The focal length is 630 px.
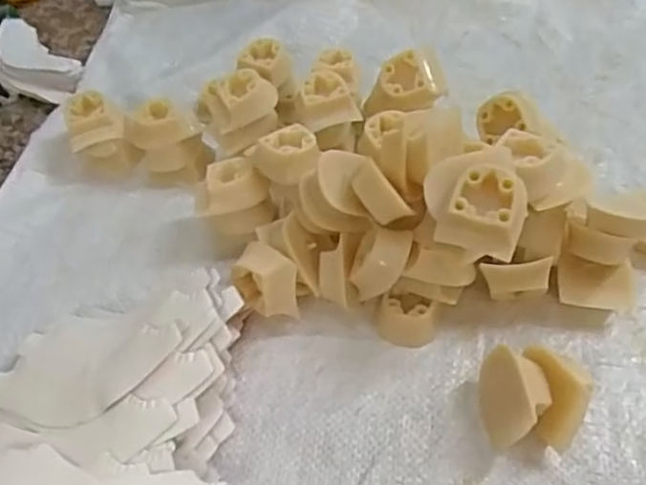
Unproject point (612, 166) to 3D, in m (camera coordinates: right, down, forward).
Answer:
(0.200, -0.053, 0.439)

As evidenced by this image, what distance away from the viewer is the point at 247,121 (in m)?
0.428

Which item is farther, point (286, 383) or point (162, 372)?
point (286, 383)

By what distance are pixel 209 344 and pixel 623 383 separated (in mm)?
216

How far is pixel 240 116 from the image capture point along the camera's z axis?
424mm

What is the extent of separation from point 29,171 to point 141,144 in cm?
8.6

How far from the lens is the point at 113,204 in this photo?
1.479 ft

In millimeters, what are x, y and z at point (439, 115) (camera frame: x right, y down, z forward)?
(60, -66, 329)

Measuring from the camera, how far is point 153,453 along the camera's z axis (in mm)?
301

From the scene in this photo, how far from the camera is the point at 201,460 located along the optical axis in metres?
0.313

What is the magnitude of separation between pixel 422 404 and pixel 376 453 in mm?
36

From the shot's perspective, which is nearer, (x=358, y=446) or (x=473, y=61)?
(x=358, y=446)

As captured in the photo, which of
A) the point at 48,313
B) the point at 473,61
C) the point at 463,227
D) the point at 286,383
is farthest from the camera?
the point at 473,61

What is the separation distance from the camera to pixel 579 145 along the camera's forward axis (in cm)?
45.0

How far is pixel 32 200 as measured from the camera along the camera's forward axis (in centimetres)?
44.3

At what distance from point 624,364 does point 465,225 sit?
0.123 meters

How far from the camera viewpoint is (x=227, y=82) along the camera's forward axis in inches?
17.10

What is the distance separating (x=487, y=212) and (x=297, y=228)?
11.2 centimetres

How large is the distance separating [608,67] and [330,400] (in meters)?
0.362

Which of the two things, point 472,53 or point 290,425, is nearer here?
point 290,425

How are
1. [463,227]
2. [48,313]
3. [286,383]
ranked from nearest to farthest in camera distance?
1. [463,227]
2. [286,383]
3. [48,313]

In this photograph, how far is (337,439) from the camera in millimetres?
323

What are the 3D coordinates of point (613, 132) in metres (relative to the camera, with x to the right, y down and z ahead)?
(0.211, -0.080, 0.461)
